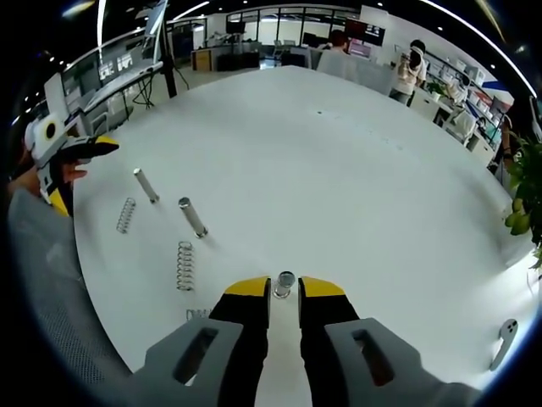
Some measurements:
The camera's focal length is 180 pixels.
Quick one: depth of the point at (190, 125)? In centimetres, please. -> 34.8 centimetres
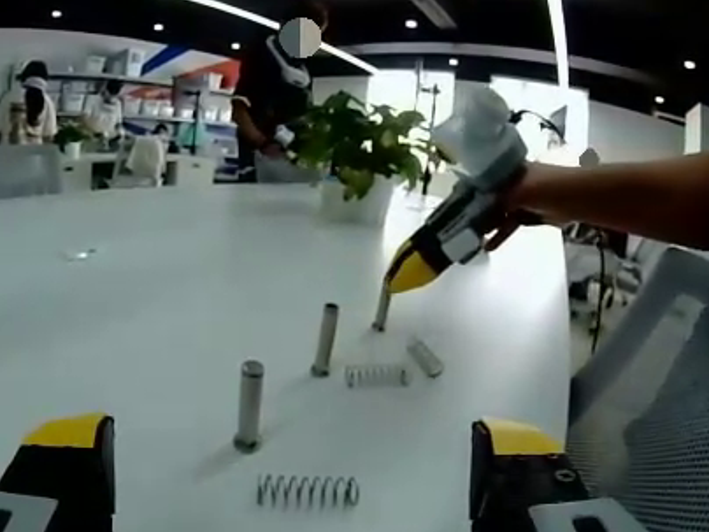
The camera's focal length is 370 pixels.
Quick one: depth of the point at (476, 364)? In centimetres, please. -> 33.9 centimetres
